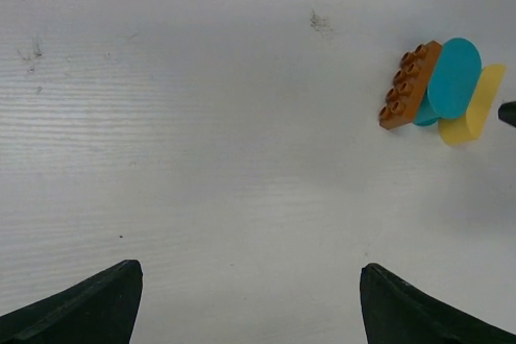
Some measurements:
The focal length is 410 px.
Q1. Along the approach direction, how far is the teal rounded lego at (x=456, y=76) past the fingertips, in millimeters? Format: JSON
A1. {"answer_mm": 191}

Q2. What's the lateral misalignment of the brown lego at (x=404, y=97) relative to the jaws, in millimeters? Format: JSON Count right as positive.
A2. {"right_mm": 108}

Q3. At what distance from the camera does the brown lego at (x=404, y=97) appear, in millimeters? Format: JSON
A3. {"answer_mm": 294}

Q4. You're trying to reach the teal rounded lego at (x=456, y=76). Move left or right? Format: JSON
A4. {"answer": "right"}

